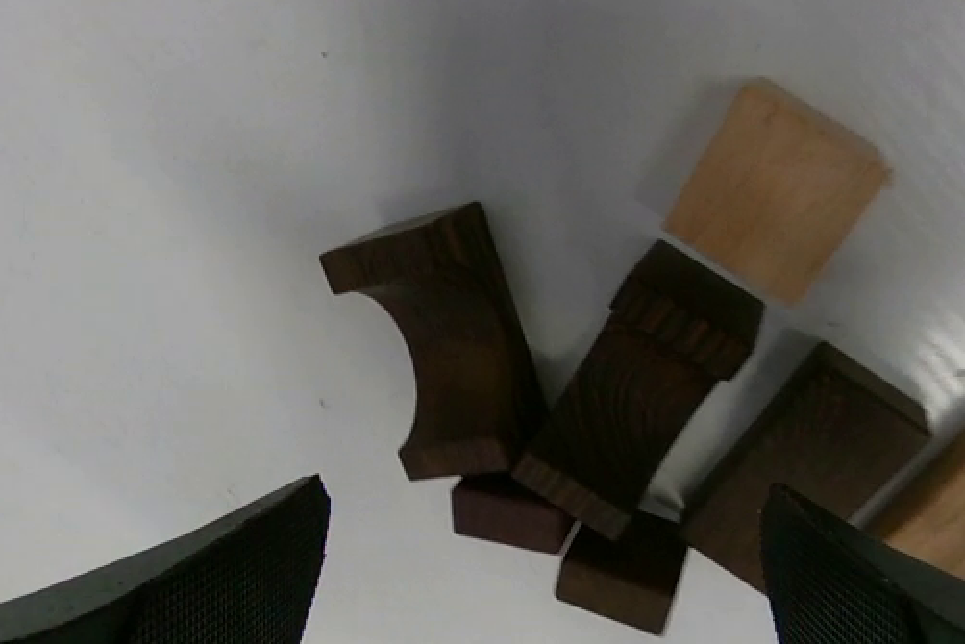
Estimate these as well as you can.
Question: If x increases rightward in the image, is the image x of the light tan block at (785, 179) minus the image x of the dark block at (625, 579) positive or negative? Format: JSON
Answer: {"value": "positive"}

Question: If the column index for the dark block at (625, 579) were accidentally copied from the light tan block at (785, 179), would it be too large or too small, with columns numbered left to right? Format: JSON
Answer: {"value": "too large"}

